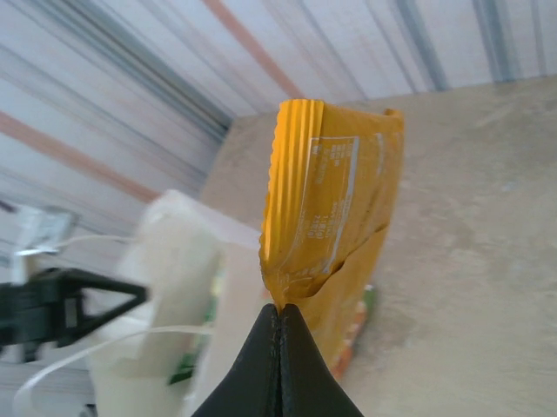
| camera-nearest of pixel <415, 380> and pixel <81, 378> | pixel <415, 380> |
| which nearer pixel <203, 363> vs pixel <500, 240> | pixel <203, 363> |
| camera-to-pixel <433, 62> distance (cm) | 47.2 |
| pixel <51, 228> observed depth (cm) | 30.6 |
| distance from camera to pixel <276, 241> (cm) | 8.9 |
